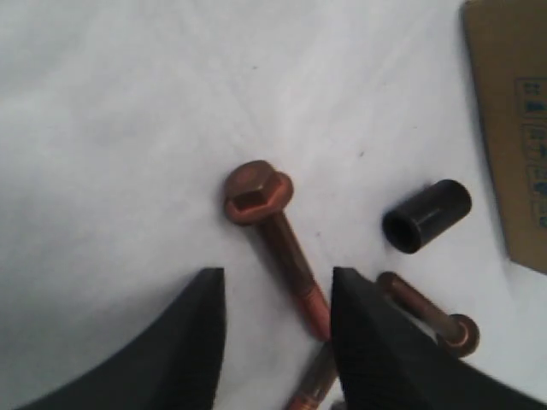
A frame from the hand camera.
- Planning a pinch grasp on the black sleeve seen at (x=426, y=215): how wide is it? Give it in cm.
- Approximately 1.6 centimeters
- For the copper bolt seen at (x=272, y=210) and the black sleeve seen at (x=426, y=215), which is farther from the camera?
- The black sleeve
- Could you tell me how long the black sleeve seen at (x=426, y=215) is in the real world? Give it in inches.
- Approximately 1.4 inches
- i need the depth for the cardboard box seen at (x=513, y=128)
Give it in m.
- Approximately 0.162 meters
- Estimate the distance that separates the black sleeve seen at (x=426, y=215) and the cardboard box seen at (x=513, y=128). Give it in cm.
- Approximately 5.3 centimeters
